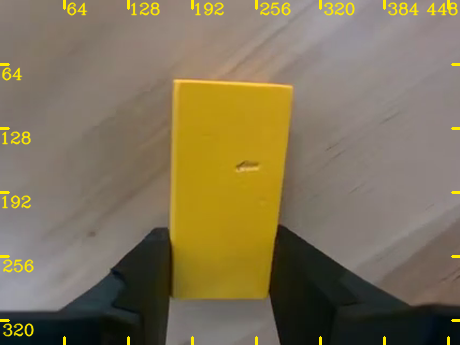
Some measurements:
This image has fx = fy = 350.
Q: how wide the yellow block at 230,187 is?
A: About 0.028 meters.
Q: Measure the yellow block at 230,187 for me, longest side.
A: It comes to about 0.058 meters.
